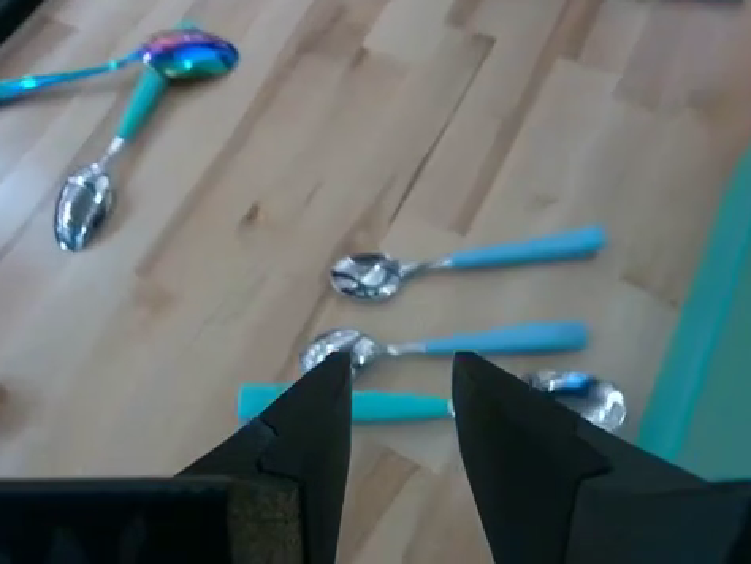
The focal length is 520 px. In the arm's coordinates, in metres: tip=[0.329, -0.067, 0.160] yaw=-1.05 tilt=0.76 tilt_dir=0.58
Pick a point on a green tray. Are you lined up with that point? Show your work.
Green tray: pixel (748, 311)
Going straight down, the gripper lands at: (398, 450)
Gap right in the image ≈ 0.189 m
Gap up in the image ≈ 0.067 m
Image right, in the arm's axes = (cos(yaw), sin(yaw)) = (cos(-1.05), sin(-1.05)) = (0.498, -0.867)
Image up, in the arm's axes = (-sin(yaw), cos(yaw)) = (0.867, 0.498)
Move = gap right × image right + gap up × image up = 0.189 × (0.498, -0.867) + 0.067 × (0.867, 0.498) = (0.152, -0.130) m
New position = tip + move = (0.329, -0.067) + (0.152, -0.130) = (0.481, -0.197) m
Distance to move = √(0.152² + (-0.130)²) = 0.200 m
Lined up (within 0.02 m)? 0.200 ≥ 0.02, so no
